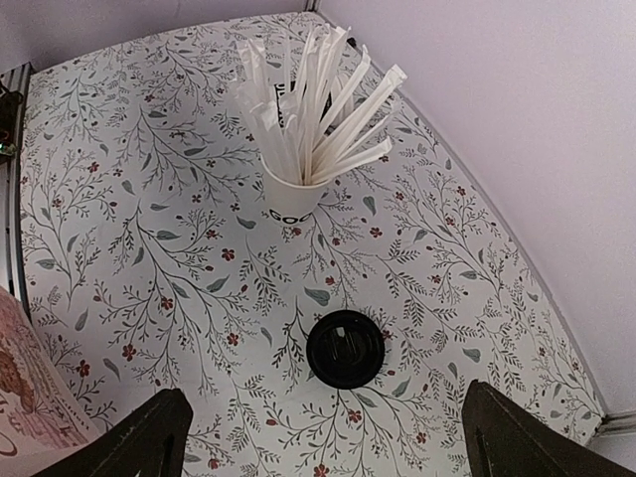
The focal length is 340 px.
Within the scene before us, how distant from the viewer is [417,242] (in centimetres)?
47.1

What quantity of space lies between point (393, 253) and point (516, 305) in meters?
0.221

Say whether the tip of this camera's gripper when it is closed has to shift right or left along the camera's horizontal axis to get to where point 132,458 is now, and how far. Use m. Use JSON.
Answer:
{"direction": "left", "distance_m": 0.049}

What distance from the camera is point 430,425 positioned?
353 mm

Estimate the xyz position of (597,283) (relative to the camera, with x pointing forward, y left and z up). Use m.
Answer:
(0.410, -0.443, -0.076)

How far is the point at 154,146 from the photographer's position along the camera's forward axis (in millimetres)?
457

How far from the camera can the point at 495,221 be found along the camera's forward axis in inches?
20.74

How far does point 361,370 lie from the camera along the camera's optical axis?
0.357m

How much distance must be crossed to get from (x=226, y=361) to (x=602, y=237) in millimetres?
547

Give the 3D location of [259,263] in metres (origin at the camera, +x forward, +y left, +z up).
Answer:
(0.408, 0.073, -0.034)

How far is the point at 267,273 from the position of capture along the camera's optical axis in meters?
0.404

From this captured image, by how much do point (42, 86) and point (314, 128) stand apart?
58.9cm

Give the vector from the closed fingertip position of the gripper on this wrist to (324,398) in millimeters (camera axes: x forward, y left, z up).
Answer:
(255, -4, -129)

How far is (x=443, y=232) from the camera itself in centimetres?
49.1

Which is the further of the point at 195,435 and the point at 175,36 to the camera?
the point at 175,36

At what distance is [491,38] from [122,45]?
0.717 m

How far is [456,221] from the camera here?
507 mm

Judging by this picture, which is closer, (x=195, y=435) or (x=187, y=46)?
(x=195, y=435)

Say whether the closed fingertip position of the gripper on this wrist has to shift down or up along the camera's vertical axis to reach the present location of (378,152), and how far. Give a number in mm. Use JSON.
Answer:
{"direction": "up", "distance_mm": 118}

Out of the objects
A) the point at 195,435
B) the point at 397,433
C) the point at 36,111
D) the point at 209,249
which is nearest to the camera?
the point at 195,435

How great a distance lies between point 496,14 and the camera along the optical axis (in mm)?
404

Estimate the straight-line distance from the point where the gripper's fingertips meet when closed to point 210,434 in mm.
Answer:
289

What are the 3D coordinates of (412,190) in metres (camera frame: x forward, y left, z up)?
(0.515, -0.146, 0.072)

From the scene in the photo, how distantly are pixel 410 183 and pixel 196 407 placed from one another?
43.7 cm

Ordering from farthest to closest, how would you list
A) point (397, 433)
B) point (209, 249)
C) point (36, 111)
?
1. point (36, 111)
2. point (209, 249)
3. point (397, 433)

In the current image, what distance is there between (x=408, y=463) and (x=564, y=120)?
1.667ft

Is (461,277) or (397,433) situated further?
(461,277)
